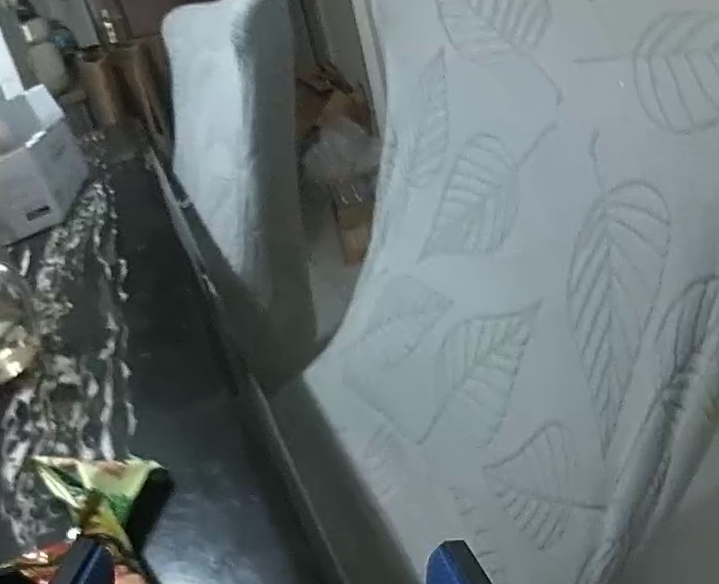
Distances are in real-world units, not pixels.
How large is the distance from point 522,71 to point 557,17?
0.055 meters

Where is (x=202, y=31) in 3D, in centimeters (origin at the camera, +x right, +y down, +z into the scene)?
(-23.9, -44.1, 85.4)

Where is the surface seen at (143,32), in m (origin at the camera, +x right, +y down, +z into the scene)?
(-1.377, -1.844, 3.448)

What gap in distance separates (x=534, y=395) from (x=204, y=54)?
727 millimetres

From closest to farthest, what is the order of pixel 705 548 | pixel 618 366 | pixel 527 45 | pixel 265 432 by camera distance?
pixel 265 432
pixel 618 366
pixel 527 45
pixel 705 548

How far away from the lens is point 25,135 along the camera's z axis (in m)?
0.581

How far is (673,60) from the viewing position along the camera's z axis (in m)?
0.302

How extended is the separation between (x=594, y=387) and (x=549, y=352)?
0.149ft

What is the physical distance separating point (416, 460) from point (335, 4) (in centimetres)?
215.3

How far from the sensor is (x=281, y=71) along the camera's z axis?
666 millimetres

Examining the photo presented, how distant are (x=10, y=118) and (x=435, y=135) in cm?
53.0

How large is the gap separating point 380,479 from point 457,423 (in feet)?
0.393

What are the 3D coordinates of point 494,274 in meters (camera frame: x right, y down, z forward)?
(0.106, -0.016, 0.443)

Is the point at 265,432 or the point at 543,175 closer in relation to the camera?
the point at 265,432

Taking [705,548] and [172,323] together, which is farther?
[705,548]

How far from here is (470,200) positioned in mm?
467

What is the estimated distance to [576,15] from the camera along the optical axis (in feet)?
1.240

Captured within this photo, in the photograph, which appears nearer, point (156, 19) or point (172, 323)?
point (172, 323)

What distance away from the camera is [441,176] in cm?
49.8

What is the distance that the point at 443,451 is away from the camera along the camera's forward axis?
47.3 centimetres

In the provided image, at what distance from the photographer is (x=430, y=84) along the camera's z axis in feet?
1.629

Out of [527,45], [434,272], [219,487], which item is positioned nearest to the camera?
[219,487]

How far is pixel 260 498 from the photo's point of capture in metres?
0.240
